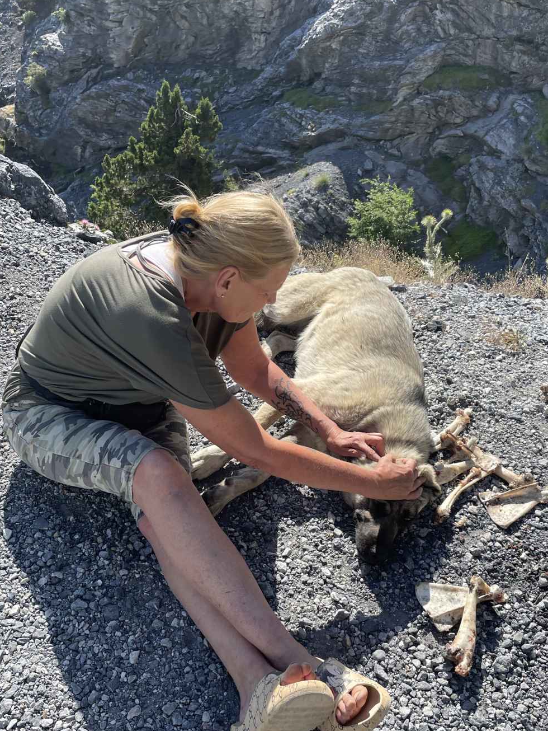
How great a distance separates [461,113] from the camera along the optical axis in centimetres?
4654

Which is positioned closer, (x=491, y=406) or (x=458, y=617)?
(x=458, y=617)

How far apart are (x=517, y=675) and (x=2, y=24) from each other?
78774 mm

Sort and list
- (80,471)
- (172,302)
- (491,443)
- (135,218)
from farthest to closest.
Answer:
(135,218), (491,443), (80,471), (172,302)

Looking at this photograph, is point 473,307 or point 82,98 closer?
point 473,307

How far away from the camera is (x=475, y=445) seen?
540cm

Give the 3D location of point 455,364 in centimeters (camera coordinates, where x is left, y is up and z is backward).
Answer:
(-193, 1, -663)

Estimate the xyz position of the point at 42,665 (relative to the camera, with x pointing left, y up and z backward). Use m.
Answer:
(1.40, -1.81, -3.68)

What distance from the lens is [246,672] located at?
3.18 meters

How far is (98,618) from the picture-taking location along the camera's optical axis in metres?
3.93

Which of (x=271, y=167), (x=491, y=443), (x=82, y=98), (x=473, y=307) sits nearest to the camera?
(x=491, y=443)

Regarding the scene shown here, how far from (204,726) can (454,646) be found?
1.60 metres

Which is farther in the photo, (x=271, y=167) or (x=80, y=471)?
(x=271, y=167)

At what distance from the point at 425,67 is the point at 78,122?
30.4m

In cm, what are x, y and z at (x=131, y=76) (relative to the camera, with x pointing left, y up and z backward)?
(1289, 2593, -5867)

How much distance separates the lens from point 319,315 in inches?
276

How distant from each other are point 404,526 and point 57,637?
2.56m

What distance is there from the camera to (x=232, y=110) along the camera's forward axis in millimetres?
53817

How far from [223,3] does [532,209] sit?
3447 centimetres

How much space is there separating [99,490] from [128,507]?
0.49m

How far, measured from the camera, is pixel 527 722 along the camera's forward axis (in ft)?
11.9

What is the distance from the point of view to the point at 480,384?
626 centimetres

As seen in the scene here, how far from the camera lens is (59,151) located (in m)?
58.6
